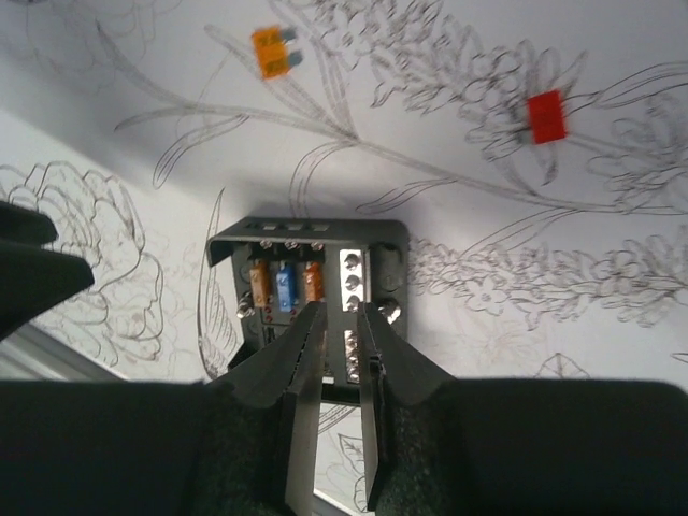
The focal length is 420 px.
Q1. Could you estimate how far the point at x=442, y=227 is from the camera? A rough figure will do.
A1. Roughly 20 centimeters

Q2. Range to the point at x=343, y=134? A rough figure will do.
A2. Roughly 19 centimeters

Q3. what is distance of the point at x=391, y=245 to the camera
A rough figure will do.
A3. Roughly 18 centimeters

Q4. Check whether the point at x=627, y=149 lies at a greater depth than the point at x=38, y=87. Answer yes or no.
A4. No

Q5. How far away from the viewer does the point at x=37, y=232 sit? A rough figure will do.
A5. Roughly 19 centimeters

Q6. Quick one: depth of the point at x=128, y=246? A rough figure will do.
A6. Roughly 24 centimeters

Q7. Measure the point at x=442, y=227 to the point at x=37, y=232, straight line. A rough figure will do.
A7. Roughly 18 centimeters

